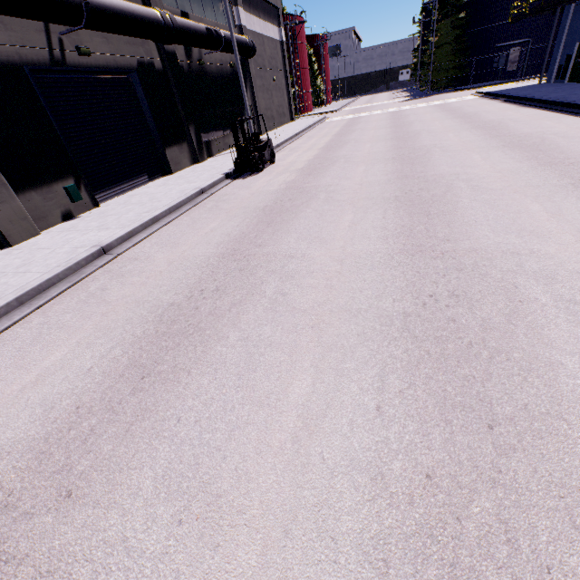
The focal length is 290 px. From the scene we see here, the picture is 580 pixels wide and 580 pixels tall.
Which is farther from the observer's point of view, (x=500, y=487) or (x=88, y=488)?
(x=88, y=488)

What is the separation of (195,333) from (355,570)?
10.5ft

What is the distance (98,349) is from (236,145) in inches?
441

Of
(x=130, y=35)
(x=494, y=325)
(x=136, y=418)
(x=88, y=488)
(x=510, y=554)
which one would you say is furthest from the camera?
(x=130, y=35)

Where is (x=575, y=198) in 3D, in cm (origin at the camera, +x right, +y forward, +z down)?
(585, 593, -186)

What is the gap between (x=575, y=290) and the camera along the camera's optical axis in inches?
147

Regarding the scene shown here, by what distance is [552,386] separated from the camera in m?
2.72

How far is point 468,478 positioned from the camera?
2213 millimetres

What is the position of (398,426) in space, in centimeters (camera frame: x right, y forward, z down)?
(98, 263, 124)

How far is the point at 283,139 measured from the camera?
2072 cm

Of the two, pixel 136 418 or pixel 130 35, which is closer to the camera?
pixel 136 418

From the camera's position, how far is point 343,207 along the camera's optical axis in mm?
7664

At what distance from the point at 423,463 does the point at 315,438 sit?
0.90 m

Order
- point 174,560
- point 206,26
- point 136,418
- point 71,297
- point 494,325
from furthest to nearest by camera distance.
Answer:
point 206,26 > point 71,297 > point 494,325 > point 136,418 > point 174,560

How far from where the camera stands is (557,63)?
2330cm

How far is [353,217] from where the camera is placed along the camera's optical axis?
7020 millimetres

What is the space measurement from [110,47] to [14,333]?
1279cm

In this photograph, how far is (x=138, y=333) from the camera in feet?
14.6

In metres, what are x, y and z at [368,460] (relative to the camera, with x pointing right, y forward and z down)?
(0.66, 2.43, 1.43)

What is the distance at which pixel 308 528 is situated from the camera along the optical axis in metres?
2.12

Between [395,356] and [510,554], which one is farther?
[395,356]

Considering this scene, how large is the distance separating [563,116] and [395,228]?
1401 cm

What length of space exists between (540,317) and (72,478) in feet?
17.2
